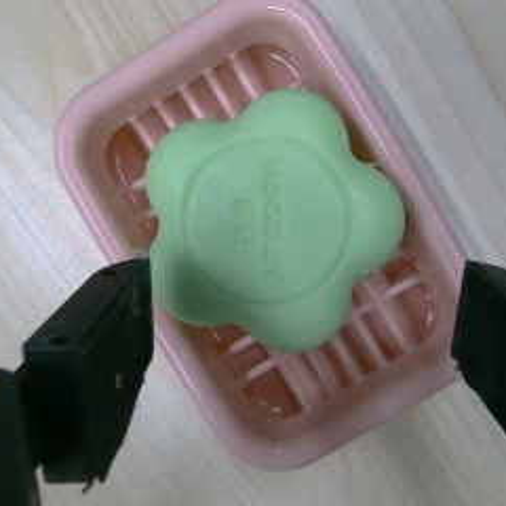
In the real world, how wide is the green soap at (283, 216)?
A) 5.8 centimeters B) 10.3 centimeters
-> A
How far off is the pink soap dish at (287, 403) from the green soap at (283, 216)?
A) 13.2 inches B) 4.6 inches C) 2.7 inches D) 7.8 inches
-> C
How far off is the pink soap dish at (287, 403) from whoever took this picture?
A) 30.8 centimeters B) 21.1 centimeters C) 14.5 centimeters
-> C
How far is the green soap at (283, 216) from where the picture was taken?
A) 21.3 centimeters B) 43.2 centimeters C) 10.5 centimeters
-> C
